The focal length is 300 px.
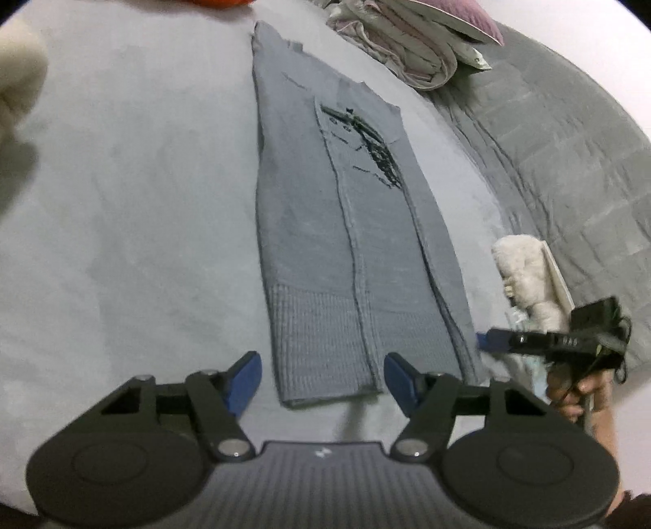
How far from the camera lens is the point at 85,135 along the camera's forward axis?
13.1 centimetres

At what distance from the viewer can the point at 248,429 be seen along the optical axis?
0.433 feet

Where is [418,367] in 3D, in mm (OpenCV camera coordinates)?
(74, 62, 222)

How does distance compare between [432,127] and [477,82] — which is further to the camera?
[477,82]

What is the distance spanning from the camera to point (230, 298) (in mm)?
158

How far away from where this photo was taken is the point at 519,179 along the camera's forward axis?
71.0cm

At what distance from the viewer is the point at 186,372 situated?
126mm

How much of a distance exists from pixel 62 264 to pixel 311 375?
0.461 feet

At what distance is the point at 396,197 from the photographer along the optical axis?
1.050 ft

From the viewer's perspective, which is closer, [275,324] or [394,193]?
[275,324]

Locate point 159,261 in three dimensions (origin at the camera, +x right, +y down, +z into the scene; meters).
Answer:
(-0.083, -0.013, 0.139)

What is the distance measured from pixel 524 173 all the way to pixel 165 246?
921 millimetres

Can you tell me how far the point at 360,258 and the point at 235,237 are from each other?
95 millimetres

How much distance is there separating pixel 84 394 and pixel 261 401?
0.281ft

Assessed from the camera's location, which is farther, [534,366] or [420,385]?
[534,366]

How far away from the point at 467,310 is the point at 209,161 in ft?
0.945

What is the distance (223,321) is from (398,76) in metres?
1.090

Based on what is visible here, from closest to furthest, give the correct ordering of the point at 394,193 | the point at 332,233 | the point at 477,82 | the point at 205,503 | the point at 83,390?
the point at 205,503 → the point at 83,390 → the point at 332,233 → the point at 394,193 → the point at 477,82

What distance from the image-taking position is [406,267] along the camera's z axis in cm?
26.9

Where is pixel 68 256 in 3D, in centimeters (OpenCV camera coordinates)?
(-12.0, -1.5, 10.7)

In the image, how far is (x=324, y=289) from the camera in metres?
0.193

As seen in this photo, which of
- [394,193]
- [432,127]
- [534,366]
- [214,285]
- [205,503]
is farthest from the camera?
[432,127]

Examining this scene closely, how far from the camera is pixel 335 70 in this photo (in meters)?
0.458
